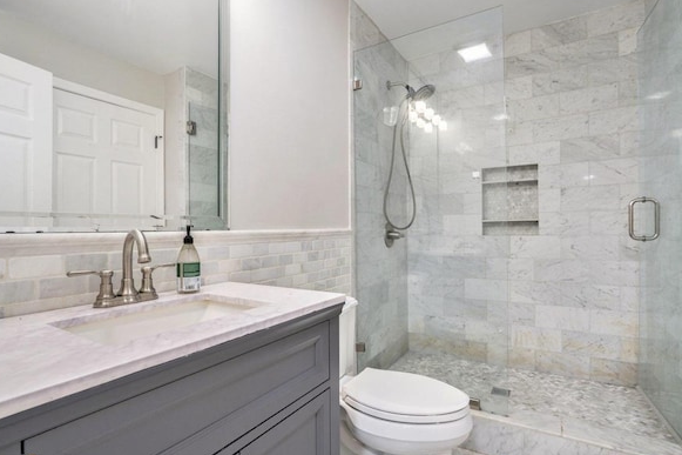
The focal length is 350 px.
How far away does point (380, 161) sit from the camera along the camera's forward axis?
2.32 meters

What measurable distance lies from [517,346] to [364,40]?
243 cm

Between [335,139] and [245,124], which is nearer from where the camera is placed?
[245,124]

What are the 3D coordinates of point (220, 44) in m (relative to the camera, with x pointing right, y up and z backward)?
(-0.45, 0.69, -1.32)

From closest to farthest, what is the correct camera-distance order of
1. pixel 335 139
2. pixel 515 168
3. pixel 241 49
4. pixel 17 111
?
pixel 17 111, pixel 241 49, pixel 335 139, pixel 515 168

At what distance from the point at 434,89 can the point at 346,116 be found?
0.58 meters

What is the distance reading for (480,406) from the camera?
1.87m

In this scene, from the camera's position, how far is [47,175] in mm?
853

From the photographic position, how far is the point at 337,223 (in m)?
2.03

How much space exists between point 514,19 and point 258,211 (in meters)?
2.33

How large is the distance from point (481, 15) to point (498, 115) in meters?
0.57

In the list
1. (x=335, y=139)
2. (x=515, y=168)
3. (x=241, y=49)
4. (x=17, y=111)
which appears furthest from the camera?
(x=515, y=168)

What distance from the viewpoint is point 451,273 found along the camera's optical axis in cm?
224

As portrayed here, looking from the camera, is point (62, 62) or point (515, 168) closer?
point (62, 62)

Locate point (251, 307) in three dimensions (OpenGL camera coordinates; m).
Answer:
(-0.25, -0.23, -0.99)

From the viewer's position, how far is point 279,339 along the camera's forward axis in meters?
0.80

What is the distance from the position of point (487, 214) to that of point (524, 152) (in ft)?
2.27

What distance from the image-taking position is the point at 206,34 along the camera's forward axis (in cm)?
127

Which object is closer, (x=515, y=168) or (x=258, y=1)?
(x=258, y=1)

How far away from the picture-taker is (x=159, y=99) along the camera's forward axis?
43.7 inches

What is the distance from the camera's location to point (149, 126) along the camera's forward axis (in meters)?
1.08

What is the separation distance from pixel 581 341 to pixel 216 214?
253 centimetres

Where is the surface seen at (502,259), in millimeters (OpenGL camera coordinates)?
(978, -192, -2098)
